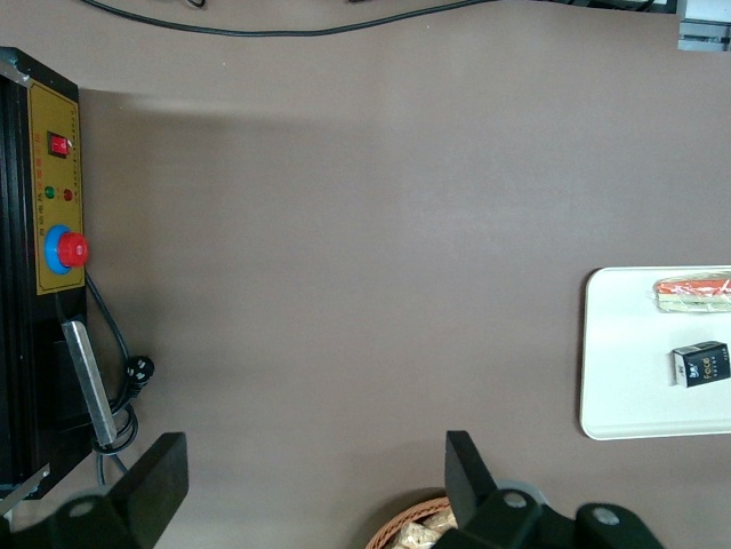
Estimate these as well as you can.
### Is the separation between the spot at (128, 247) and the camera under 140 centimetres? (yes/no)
Yes

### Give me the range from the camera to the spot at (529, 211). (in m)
Roughly 0.612 metres

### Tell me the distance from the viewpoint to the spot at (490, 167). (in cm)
Roughly 59.9 centimetres

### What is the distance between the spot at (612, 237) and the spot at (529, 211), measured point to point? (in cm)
Roughly 13.1 centimetres

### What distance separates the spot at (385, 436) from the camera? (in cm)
Roughly 62.9 centimetres

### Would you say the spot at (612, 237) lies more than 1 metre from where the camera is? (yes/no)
No

